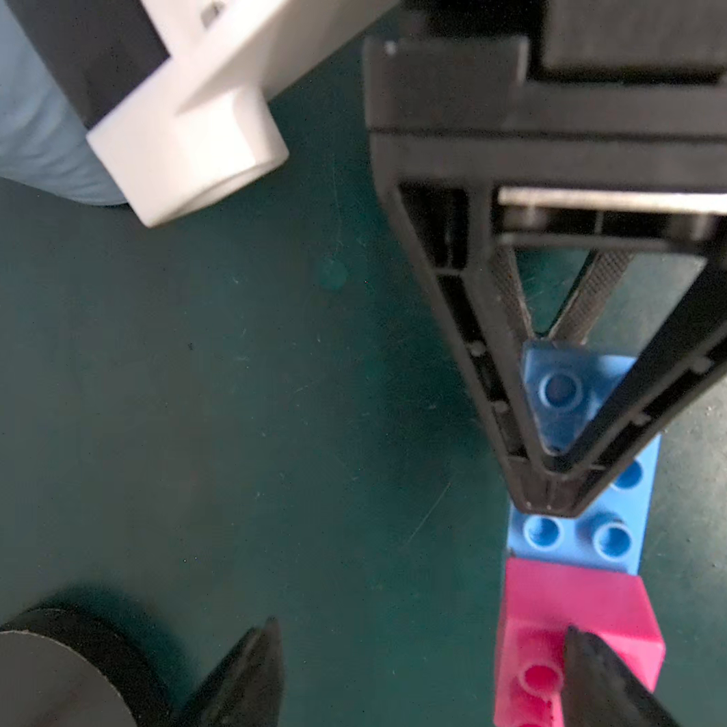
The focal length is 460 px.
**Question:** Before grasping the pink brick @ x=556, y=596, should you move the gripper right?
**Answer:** Yes.

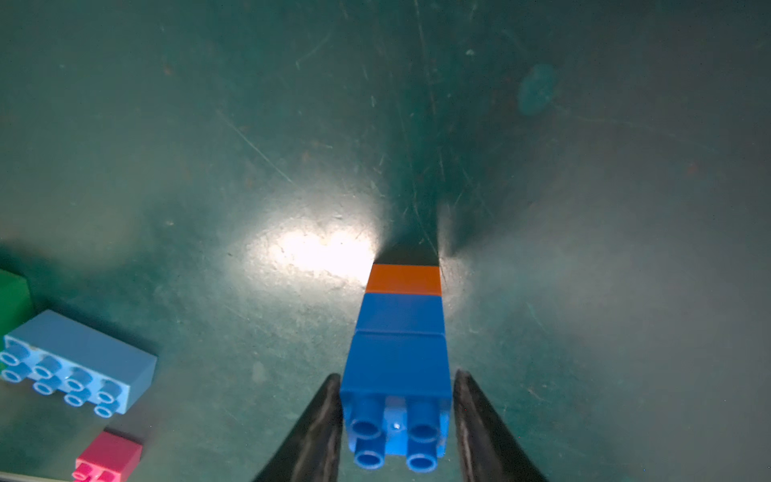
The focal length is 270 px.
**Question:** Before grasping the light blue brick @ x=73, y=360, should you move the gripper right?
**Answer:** No.

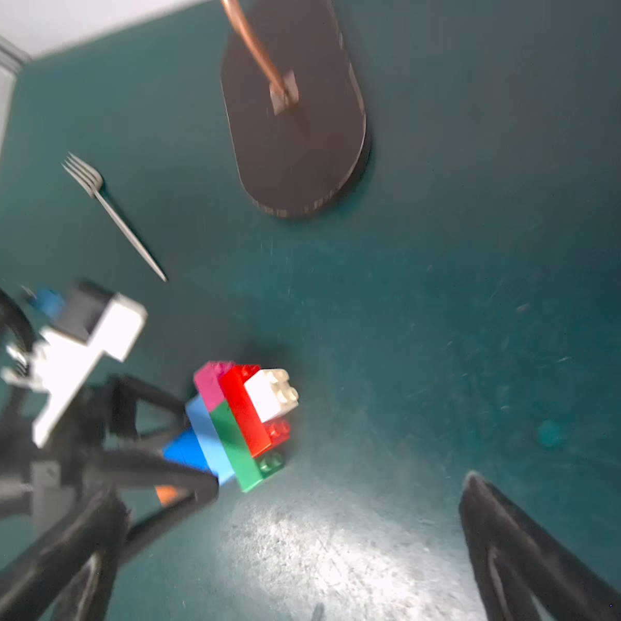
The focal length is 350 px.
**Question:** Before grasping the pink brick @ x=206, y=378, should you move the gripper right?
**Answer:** No.

